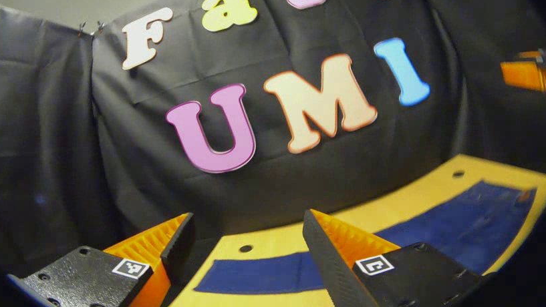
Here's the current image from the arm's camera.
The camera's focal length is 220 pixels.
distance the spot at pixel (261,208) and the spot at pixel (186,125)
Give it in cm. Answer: about 48.6 cm
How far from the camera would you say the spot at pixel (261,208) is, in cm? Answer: about 86.0 cm
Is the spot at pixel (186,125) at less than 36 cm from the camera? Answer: no
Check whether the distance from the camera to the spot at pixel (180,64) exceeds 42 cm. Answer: yes
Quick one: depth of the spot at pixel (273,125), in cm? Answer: about 77.1 cm
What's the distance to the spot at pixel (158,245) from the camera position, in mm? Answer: about 104 mm
